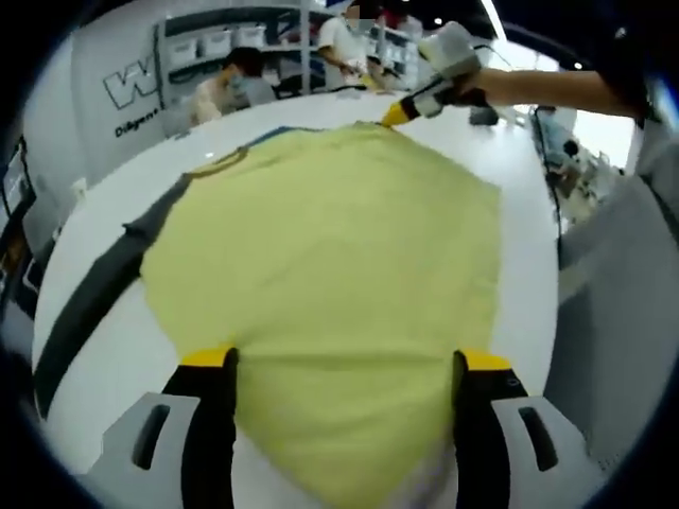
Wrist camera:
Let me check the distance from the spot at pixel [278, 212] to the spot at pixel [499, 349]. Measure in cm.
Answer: 22.2 cm
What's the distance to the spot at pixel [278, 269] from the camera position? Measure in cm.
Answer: 16.4 cm
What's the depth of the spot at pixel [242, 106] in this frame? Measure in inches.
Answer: 60.8 in
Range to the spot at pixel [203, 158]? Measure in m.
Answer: 0.361 m
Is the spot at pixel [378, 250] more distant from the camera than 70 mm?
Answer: yes
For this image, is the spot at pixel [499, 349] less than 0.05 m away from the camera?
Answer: no
